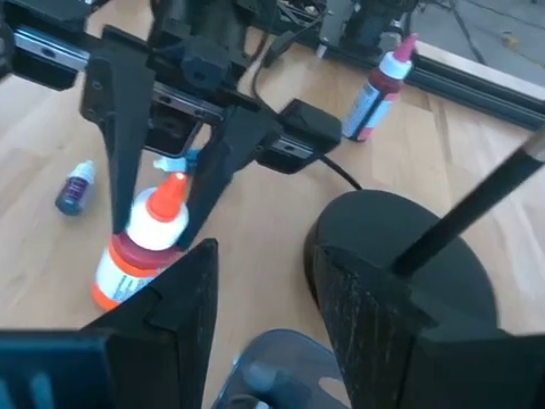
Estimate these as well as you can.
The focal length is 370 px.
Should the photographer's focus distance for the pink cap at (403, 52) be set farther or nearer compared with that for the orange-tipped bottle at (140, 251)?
farther

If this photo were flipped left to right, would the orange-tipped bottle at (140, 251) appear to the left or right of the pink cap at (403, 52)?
right

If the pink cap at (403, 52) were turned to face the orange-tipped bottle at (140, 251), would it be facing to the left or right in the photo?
left

